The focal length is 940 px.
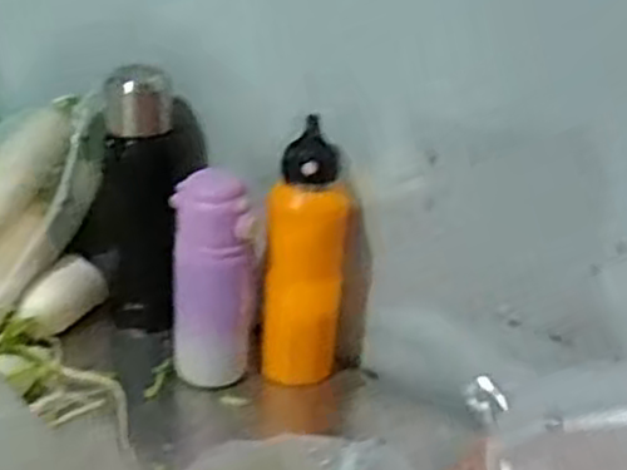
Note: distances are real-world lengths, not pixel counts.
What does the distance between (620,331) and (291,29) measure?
1.328 ft

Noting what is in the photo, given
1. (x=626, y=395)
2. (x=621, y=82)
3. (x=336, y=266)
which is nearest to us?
(x=621, y=82)

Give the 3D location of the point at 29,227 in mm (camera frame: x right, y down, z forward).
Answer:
(-290, -8, 955)

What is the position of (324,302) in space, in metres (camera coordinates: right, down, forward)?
(0.011, 0.067, 0.924)

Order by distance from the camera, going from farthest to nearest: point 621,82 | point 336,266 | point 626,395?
1. point 336,266
2. point 626,395
3. point 621,82

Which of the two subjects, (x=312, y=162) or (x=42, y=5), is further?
(x=42, y=5)

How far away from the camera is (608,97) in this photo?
73.0 centimetres

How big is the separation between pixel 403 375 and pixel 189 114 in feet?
1.13

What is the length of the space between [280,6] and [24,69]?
0.947 feet

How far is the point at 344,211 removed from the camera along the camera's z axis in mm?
866

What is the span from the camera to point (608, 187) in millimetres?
767

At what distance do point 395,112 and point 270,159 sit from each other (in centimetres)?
14.4

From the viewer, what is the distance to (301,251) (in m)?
0.88

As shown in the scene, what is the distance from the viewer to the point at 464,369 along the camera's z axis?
0.92m

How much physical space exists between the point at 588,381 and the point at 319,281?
0.27 meters

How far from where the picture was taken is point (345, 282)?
3.083 feet

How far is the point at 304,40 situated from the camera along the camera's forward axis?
0.88 meters

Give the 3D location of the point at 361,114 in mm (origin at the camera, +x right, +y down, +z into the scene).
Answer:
(45, -112, 873)

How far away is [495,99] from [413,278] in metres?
0.20

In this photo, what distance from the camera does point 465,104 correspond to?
820 mm

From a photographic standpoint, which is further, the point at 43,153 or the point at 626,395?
the point at 43,153

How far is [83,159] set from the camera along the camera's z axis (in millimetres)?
987
